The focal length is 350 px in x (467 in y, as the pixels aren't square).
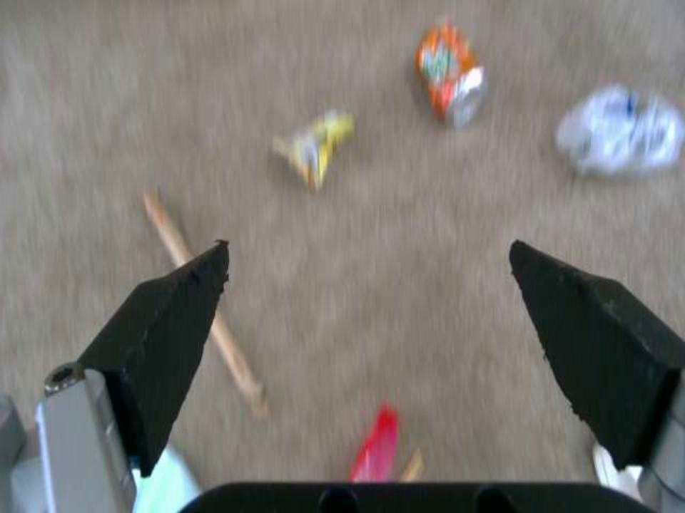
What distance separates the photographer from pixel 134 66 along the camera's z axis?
19.59 inches

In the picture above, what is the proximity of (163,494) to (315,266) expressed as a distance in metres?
0.231

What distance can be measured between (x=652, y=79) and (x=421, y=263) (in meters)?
0.453

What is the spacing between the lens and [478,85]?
0.456 meters

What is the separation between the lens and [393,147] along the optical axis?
46.9cm

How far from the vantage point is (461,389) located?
37.6cm

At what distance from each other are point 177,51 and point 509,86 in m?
0.500

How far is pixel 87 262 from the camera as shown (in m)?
0.405

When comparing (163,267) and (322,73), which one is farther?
(322,73)

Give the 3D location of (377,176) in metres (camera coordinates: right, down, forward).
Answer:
(0.045, -0.079, 0.454)

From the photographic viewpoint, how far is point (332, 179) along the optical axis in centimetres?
45.0

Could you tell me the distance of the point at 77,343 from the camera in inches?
14.81

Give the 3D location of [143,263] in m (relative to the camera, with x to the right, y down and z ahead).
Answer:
(-0.239, 0.007, 0.406)

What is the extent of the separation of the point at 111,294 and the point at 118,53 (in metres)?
0.292

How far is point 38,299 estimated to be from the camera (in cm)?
39.0

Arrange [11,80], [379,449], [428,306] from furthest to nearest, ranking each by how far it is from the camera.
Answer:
[11,80], [428,306], [379,449]

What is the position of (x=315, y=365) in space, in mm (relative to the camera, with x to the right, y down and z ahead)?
(-31, 92, 378)

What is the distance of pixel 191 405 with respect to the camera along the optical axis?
0.360 meters

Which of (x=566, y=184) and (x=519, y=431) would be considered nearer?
(x=519, y=431)

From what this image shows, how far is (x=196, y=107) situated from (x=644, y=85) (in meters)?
0.674

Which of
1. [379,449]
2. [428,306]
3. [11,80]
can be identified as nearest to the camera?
[379,449]

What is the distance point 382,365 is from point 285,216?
181mm

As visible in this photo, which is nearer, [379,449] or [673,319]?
[379,449]
